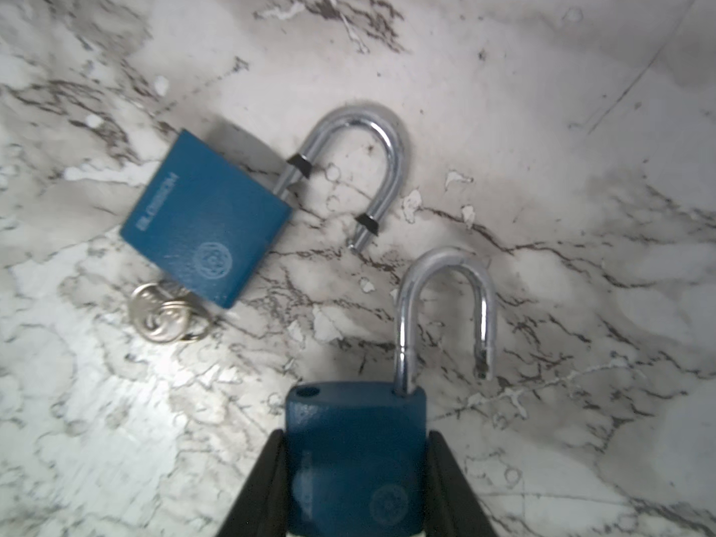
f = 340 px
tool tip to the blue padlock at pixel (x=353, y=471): 11 millimeters
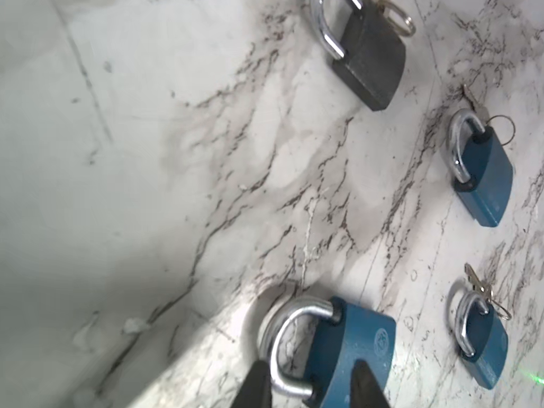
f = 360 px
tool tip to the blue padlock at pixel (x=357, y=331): 45 millimeters
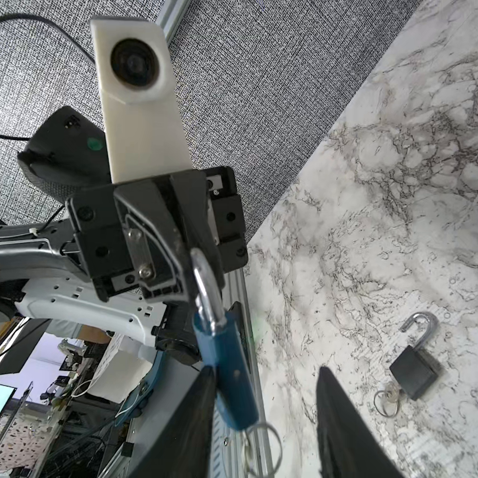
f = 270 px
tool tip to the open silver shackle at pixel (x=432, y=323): 214 millimeters
